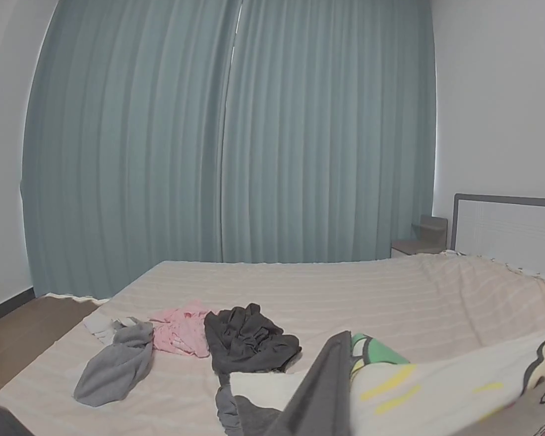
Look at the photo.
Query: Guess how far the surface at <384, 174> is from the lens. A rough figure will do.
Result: ~1.8 m.
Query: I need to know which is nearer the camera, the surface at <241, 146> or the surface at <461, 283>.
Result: The surface at <461, 283>.
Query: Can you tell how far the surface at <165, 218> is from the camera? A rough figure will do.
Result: ~1.8 m.
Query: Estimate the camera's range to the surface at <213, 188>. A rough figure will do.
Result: ~1.8 m.
